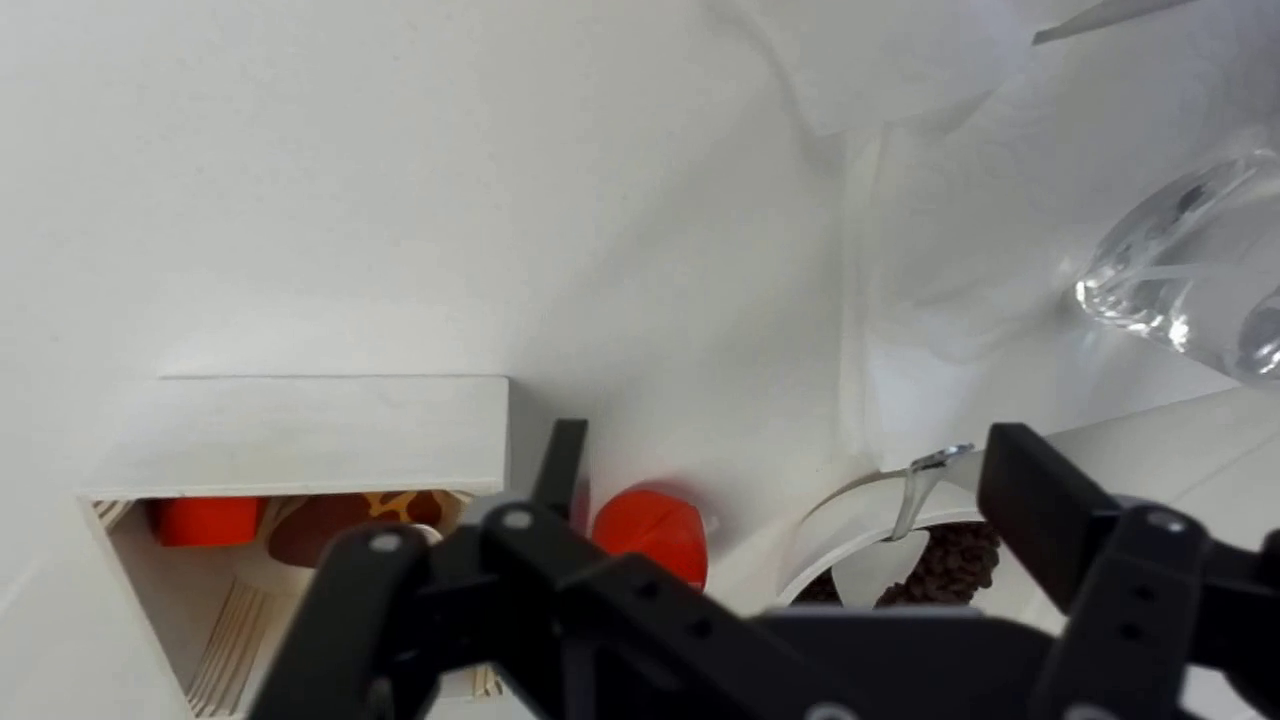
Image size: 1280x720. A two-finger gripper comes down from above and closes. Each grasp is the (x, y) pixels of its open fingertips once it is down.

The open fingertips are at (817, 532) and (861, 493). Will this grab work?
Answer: No

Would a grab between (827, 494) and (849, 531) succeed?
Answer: Yes

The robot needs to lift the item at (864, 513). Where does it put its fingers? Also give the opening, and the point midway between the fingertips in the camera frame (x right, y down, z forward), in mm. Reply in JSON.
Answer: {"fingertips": [[785, 524], [966, 496]], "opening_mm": 90, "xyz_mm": [112, 72, 356]}

